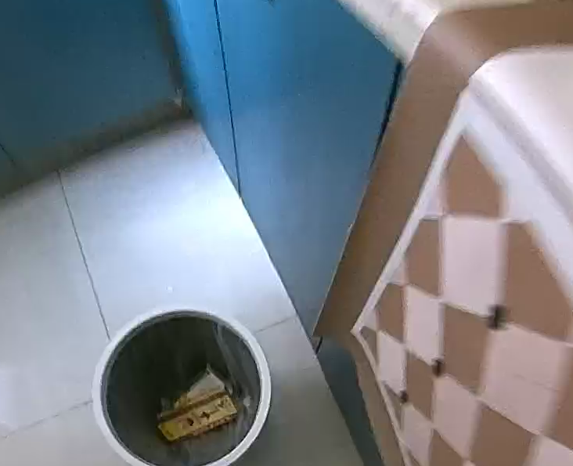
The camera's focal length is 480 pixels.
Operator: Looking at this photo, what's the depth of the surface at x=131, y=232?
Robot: approximately 100.6 centimeters
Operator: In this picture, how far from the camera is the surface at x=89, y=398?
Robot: approximately 83.0 centimeters
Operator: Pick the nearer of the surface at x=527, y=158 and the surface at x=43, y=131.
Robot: the surface at x=527, y=158
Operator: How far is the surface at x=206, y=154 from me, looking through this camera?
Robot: approximately 110.0 centimeters
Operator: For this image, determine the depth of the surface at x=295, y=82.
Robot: approximately 42.6 centimeters
